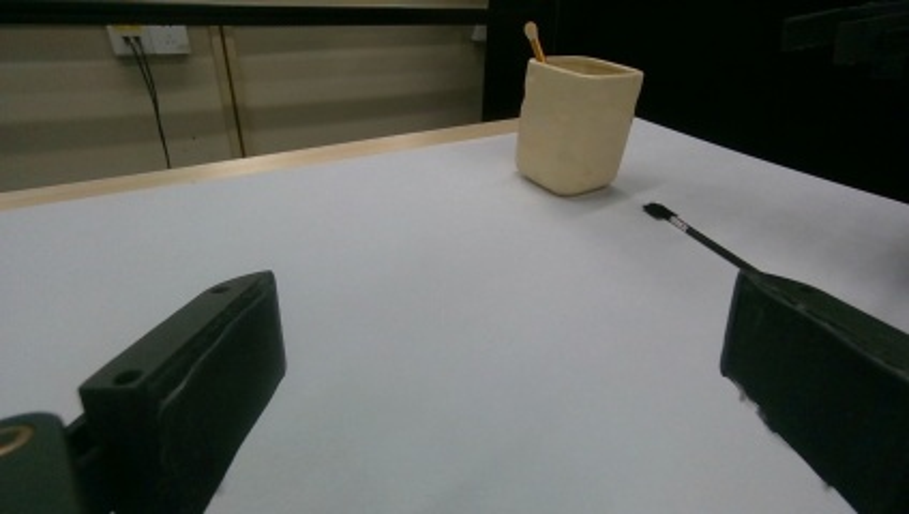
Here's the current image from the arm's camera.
**Question:** Would the beige cup make it through a 5 inches-wide passage?
**Answer:** yes

**Question:** Tell me the distance from the viewpoint to the beige cup. Roughly is fine.
**Answer:** Maybe 15 inches.

